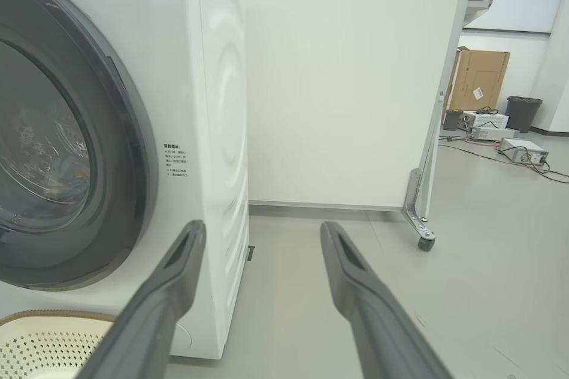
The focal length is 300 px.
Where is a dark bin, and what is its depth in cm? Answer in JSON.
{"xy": [521, 112], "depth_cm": 235.7}
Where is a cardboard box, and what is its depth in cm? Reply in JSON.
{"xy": [479, 80], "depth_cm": 239.5}
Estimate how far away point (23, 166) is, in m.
0.411
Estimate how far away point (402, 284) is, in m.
0.793
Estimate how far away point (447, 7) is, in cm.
76.8
